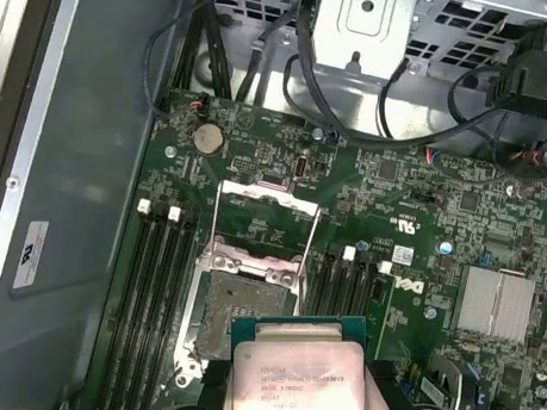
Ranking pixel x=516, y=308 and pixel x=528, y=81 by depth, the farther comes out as pixel x=516, y=308.
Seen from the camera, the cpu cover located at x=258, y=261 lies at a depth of 30.7 centimetres.
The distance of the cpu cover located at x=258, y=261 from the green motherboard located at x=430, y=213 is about 12.0 centimetres.
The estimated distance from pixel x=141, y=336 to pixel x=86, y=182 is 12.0 centimetres.
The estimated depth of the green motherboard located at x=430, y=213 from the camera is 31.7 centimetres.
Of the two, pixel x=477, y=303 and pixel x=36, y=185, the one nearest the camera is pixel x=36, y=185.
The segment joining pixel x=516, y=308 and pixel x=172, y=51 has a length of 28.7 centimetres.
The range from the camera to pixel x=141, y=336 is 31.4 centimetres.
